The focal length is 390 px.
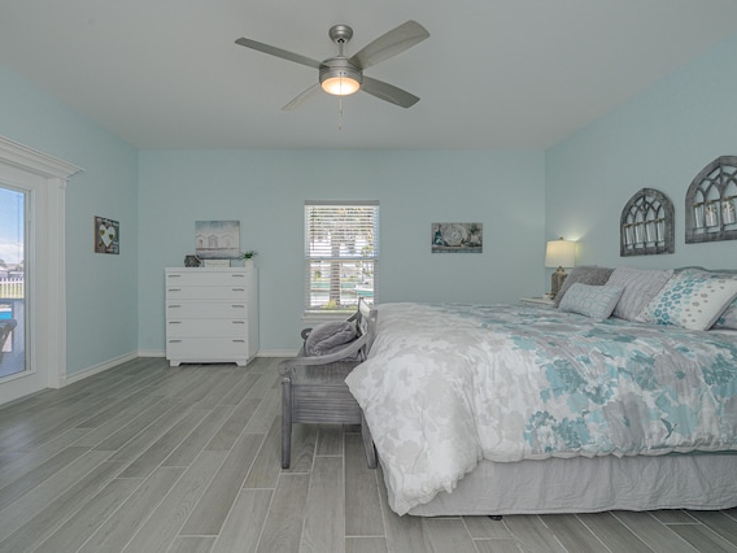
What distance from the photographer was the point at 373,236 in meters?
4.98

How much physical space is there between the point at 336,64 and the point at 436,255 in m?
3.08

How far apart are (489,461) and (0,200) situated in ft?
13.0

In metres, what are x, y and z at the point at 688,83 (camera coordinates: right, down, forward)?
(2.37, -1.43, 2.95)

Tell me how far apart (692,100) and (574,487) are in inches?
116

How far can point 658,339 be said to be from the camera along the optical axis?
181 centimetres

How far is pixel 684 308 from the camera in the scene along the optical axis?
2.24 meters

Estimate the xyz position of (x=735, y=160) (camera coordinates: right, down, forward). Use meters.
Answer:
(2.38, -0.75, 2.59)

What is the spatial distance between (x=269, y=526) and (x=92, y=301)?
138 inches

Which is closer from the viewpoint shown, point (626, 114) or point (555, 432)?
point (555, 432)

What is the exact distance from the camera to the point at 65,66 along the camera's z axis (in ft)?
9.48

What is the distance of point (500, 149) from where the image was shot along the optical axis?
4.96 meters

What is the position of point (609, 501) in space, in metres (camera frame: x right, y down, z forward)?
(1.04, 0.98, 1.71)

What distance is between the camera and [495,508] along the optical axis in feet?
5.49

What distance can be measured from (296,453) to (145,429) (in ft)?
3.65

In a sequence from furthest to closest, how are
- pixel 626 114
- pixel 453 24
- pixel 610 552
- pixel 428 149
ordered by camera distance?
pixel 428 149 > pixel 626 114 > pixel 453 24 > pixel 610 552

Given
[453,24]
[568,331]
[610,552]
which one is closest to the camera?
[610,552]

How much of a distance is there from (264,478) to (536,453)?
133 cm

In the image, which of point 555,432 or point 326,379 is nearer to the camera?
point 555,432

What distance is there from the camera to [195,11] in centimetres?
228

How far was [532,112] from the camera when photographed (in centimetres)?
380

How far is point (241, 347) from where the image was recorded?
443cm

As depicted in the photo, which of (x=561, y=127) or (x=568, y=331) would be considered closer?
(x=568, y=331)
